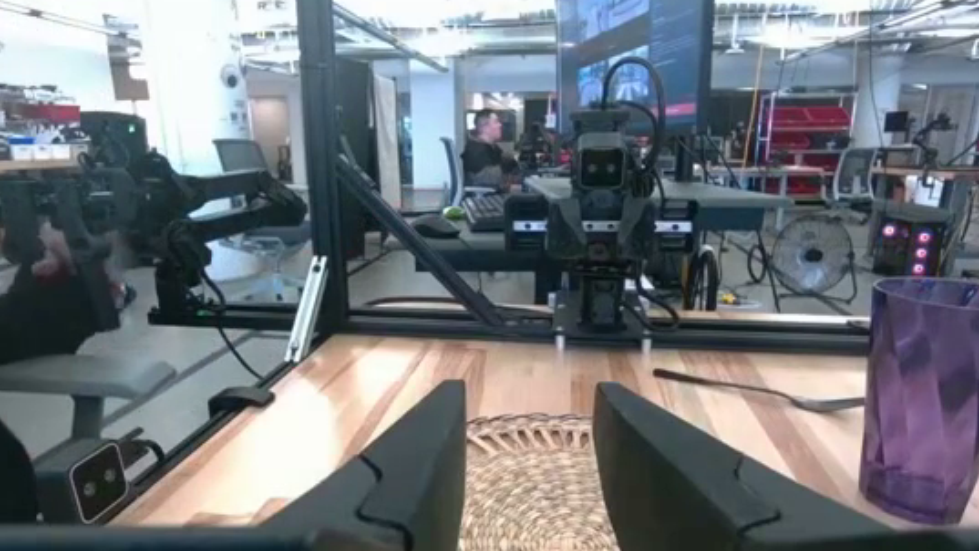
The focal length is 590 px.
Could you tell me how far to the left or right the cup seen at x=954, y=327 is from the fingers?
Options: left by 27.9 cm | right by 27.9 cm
right by 27.9 cm
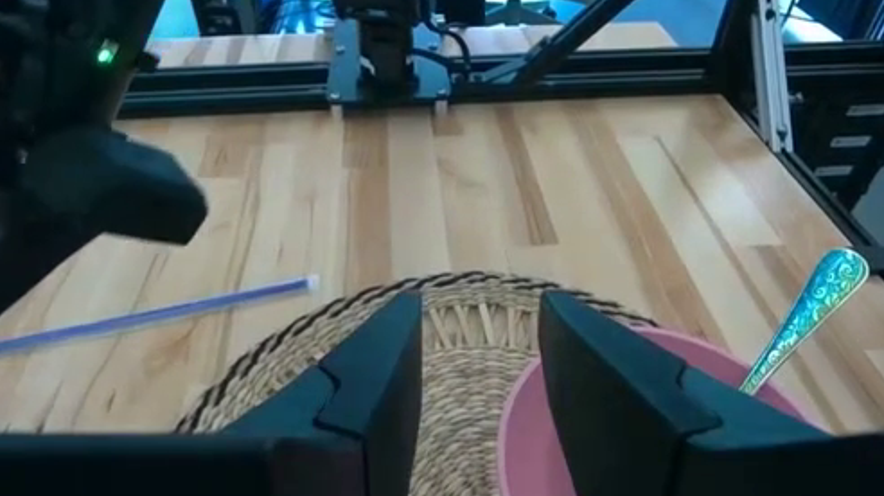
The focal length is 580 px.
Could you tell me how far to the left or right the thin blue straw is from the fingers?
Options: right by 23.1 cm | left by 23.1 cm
left by 23.1 cm
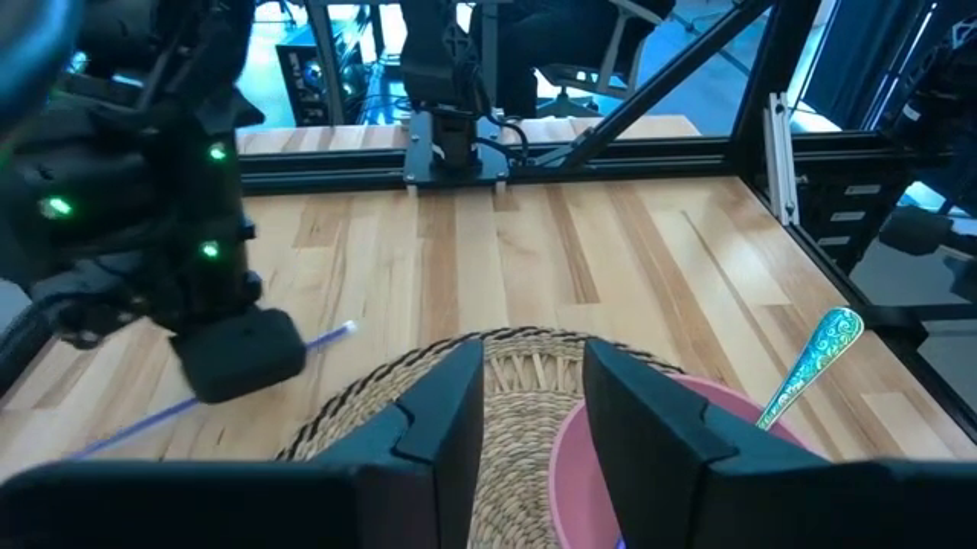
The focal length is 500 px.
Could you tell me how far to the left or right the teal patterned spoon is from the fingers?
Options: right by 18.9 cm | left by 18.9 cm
right by 18.9 cm
